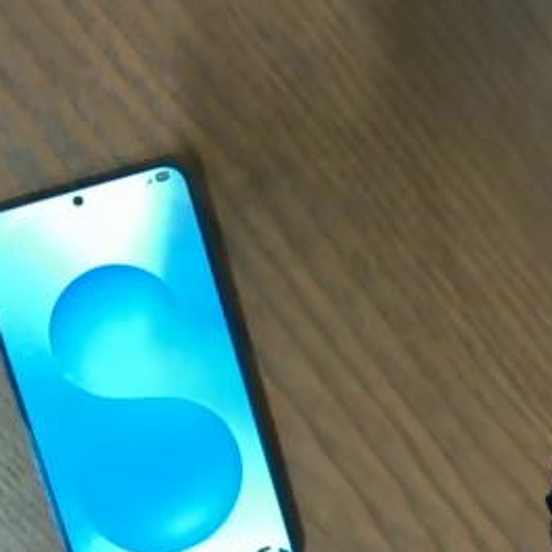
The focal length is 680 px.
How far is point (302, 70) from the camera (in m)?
0.243
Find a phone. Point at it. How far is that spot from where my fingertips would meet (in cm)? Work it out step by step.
Where the fingertips would meet: pixel (226, 471), depth ≈ 9.5 cm
Phone: pixel (109, 302), depth ≈ 22.5 cm
Forward = object depth − fingertip depth = 22.5 − 9.5 = 13.0 cm
Right of the fingertips ≈ -4.0 cm
Down from the fingertips ≈ -1.0 cm
Total distance = √(forward² + right² + down²) = √(13.0² + (-4.0)² + (-1.0)²) = 13.6 cm
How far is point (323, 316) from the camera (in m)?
0.249
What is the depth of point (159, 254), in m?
0.228
